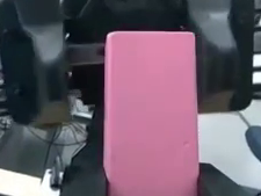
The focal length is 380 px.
[request] Give me the direct distance from the point at (146,118) to the pink block @ (150,162).
[reply] 0.011 m.
[request] Measure the point at (6,150) to the point at (20,111), straight line.
A: 1.045 m
B: 2.111 m
C: 8.602 m
D: 4.261 m
[reply] B
[request] Tell me the distance from the viewpoint to the point at (146,118).
A: 0.049 m
B: 0.096 m
[reply] B
[request] Give me the range from the camera to the pink block @ (150,162).
A: 0.046 m
B: 0.096 m
[reply] B
[request] The point at (8,155) and the point at (193,159): distance?
A: 1.012 m
B: 2.118 m
[reply] B
